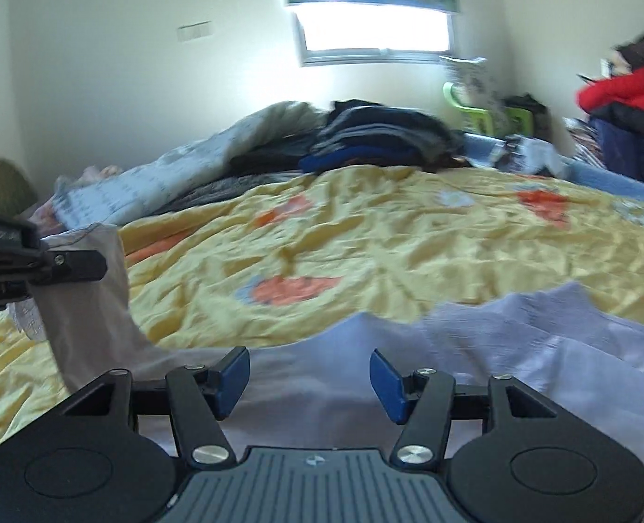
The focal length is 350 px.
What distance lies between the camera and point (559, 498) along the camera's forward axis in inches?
1.47

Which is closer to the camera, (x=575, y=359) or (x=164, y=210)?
(x=575, y=359)

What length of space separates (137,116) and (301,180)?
1464mm

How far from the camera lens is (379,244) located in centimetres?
37.1

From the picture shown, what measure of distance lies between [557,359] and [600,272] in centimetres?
16.6

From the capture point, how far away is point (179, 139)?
68.64 inches

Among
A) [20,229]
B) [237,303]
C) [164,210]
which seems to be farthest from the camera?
[164,210]

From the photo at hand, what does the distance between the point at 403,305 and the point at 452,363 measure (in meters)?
0.088

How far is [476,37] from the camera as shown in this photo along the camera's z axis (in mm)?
1955

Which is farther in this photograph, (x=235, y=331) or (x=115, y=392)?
(x=235, y=331)

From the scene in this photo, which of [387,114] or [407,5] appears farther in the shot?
[407,5]

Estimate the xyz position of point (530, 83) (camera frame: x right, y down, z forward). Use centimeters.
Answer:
(155.4, -133.0, 200.5)

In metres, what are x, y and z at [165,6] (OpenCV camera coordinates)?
(-0.848, -1.418, 1.395)

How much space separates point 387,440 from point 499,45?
2865mm

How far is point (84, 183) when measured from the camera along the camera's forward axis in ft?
2.963

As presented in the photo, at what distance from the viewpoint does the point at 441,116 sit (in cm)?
201.9

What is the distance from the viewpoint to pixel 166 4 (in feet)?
4.571

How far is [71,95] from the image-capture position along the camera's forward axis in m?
1.413

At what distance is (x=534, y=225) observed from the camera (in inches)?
14.35

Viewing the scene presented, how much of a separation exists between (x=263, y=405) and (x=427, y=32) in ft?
8.118

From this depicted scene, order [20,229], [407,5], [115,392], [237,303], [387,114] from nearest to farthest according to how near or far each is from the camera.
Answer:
[115,392]
[20,229]
[237,303]
[387,114]
[407,5]

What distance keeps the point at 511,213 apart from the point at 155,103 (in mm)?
1861

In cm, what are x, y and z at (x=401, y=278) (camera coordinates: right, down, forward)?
(7.1, 1.5, 30.7)
